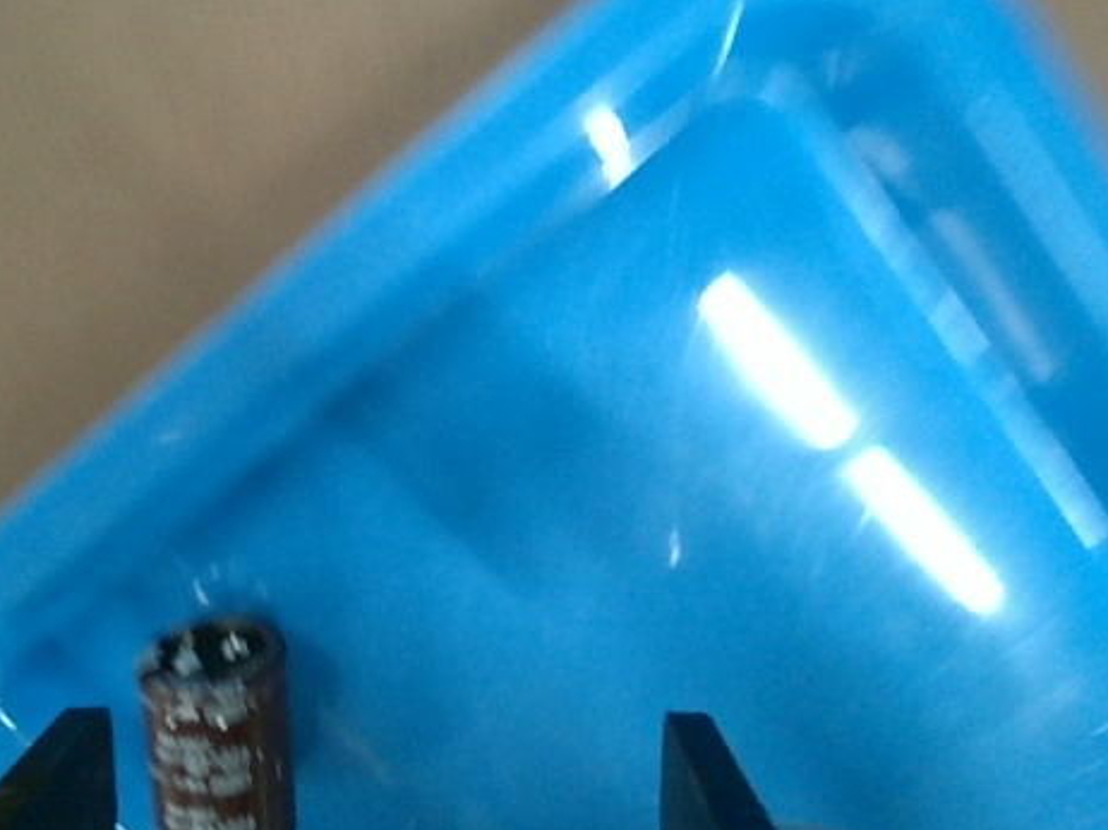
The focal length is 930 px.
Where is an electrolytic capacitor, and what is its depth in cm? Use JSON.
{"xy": [217, 747], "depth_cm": 17.4}
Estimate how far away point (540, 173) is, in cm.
14.7
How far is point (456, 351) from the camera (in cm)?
18.3
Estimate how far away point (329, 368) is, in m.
0.16
